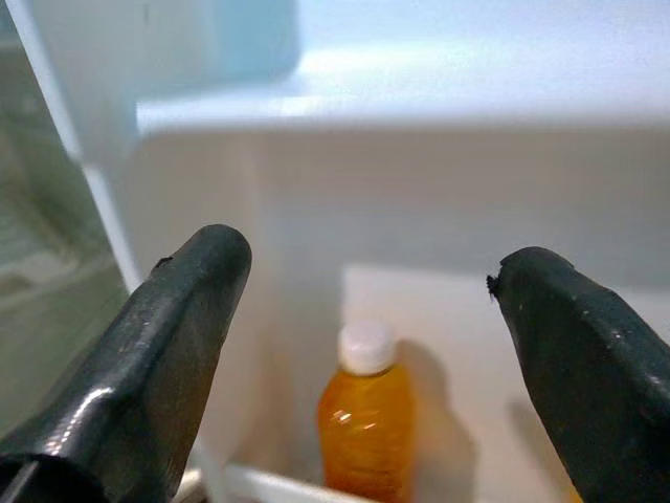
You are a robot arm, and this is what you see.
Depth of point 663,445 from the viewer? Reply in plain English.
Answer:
I'd estimate 0.055 metres.
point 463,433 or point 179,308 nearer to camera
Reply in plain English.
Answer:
Point 179,308 is closest.
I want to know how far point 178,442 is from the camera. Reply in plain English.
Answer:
Roughly 0.066 metres.
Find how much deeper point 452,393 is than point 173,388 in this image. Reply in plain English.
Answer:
Something like 0.193 metres.
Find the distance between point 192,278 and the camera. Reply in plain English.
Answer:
Maybe 0.074 metres.
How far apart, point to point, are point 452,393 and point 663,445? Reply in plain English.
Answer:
Approximately 0.214 metres.
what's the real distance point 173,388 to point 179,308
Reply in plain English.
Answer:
Looks like 0.012 metres.
